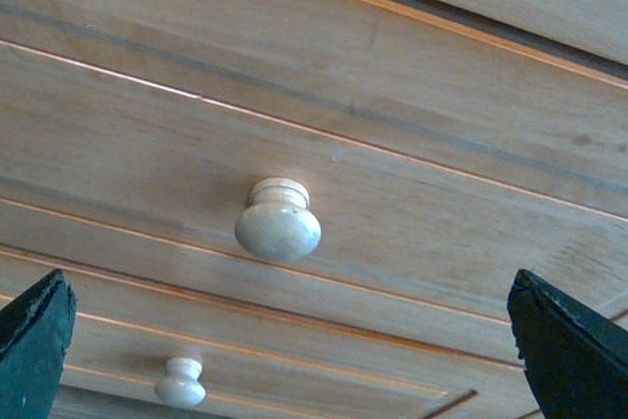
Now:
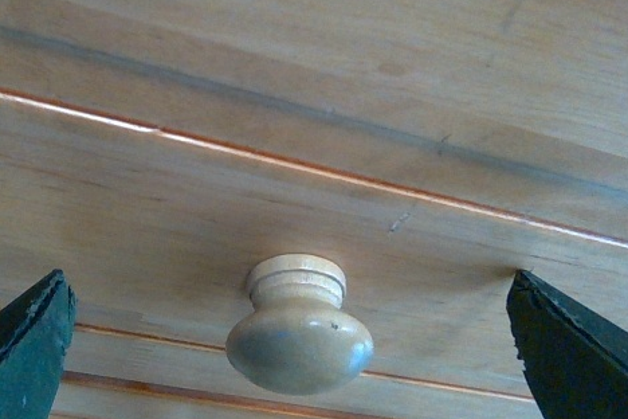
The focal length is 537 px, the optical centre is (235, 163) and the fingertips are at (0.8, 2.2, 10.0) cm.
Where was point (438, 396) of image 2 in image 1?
[385, 304]
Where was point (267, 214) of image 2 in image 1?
[261, 149]
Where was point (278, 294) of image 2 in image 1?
[266, 198]
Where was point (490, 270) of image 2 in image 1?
[396, 192]
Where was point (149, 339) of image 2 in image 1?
[186, 245]
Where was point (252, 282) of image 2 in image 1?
[252, 195]
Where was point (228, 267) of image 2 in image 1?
[238, 187]
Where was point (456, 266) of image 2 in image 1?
[375, 188]
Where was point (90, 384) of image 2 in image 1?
[142, 286]
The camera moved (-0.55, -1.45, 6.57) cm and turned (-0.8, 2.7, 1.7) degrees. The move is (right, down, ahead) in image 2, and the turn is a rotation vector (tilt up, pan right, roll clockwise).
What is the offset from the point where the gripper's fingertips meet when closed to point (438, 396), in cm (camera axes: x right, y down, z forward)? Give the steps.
Same point in image 1: (385, 304)
Lens distortion: small
With the camera's turn undone = (385, 304) rotated by (0.8, -2.7, -1.7) degrees = (362, 290)
Parallax in y = 290 - 396 = -106 px
Pixels from centre = 290 - 163 = 127 px
Depth = (focal length * move down - pixels from centre * move ahead) / parallax = (537 * (-1.45) - 127 * 6.57) / (-106) = (-778.65 - 834.39) / (-106) = -1613.04 / (-106) = 15.2 cm
Right of the camera = (x - centre x) * depth / focal length = (438 - 235) * 15.2 / 537 = 5.7 cm
Down from the camera = (y - centre y) * depth / focal length = (396 - 163) * 15.2 / 537 = 6.6 cm
Offset = (right, down, depth) - fingertips = (5.7, 6.6, 15.2) - (0.8, 2.2, 10.0) = (4.9, 4.4, 5.2) cm
Between the fingers? no
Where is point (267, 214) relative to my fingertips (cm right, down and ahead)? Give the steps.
Same point in image 1: (261, 149)
Lens distortion: small
With the camera's turn undone = (261, 149) rotated by (0.8, -2.7, -1.7) degrees = (235, 141)
Parallax in y = 141 - 214 = -73 px
Pixels from centre = 141 - 163 = -22 px
Depth = (focal length * move down - pixels from centre * move ahead) / parallax = (537 * (-1.45) - (-22) * 6.57) / (-73) = (-778.65 - (-144.54)) / (-73) = -634.11 / (-73) = 8.7 cm
Right of the camera = (x - centre x) * depth / focal length = (267 - 235) * 8.7 / 537 = 0.5 cm
Down from the camera = (y - centre y) * depth / focal length = (214 - 163) * 8.7 / 537 = 0.8 cm
Offset = (right, down, depth) - fingertips = (0.5, 0.8, 8.7) - (0.8, 2.2, 10.0) = (-0.3, -1.4, -1.3) cm
Between the fingers? no
